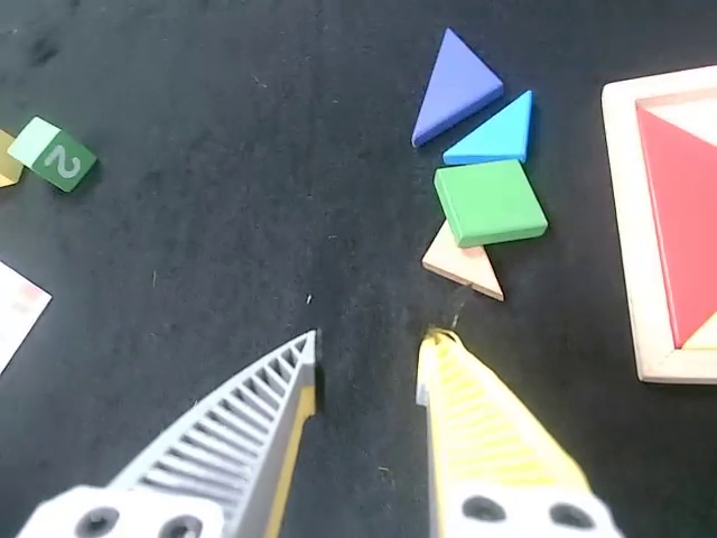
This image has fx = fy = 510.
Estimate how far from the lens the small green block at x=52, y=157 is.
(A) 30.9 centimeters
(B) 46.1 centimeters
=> A
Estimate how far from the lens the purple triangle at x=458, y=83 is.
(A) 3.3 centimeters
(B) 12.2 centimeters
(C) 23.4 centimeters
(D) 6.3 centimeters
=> C
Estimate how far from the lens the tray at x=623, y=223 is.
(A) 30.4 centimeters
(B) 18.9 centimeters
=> B
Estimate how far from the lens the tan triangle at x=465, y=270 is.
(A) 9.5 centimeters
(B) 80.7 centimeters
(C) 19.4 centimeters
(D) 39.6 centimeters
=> C
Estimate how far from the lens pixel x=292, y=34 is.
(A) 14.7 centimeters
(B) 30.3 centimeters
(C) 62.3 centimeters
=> B
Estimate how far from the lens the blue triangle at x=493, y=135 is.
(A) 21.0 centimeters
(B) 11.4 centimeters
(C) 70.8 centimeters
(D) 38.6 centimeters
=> A
